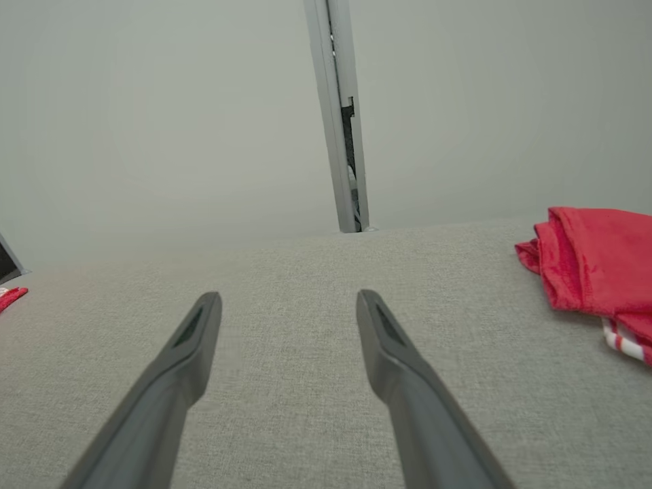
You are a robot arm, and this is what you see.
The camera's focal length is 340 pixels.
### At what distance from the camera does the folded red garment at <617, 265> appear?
around 26 centimetres

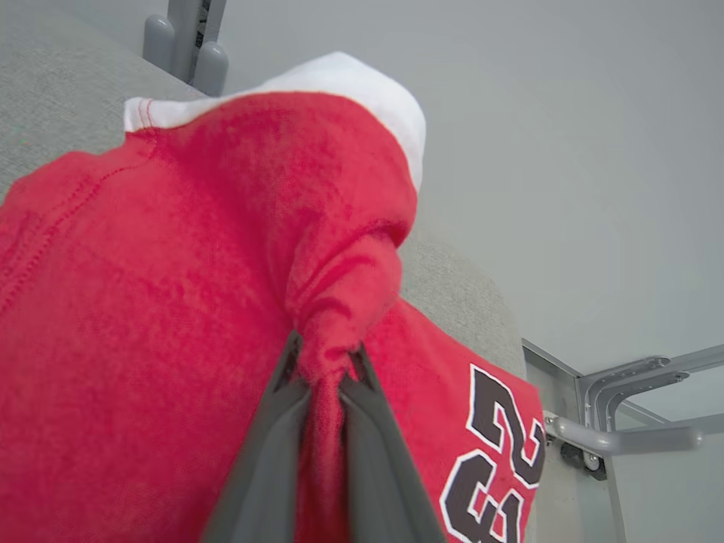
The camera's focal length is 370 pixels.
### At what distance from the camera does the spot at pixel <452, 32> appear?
around 43 centimetres

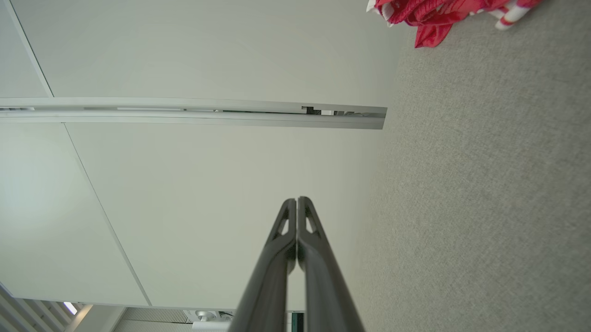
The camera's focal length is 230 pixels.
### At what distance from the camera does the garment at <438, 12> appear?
around 20 centimetres

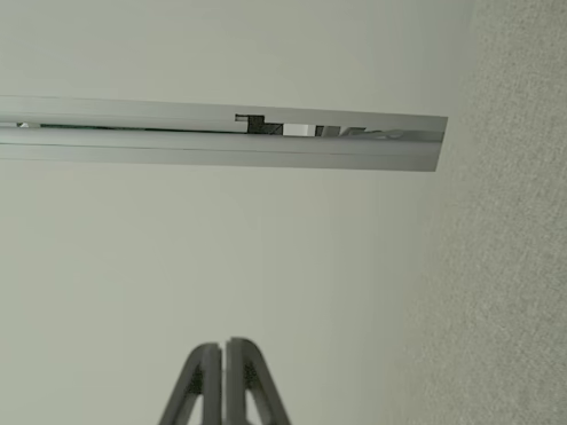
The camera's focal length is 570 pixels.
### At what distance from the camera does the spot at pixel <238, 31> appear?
around 67 centimetres

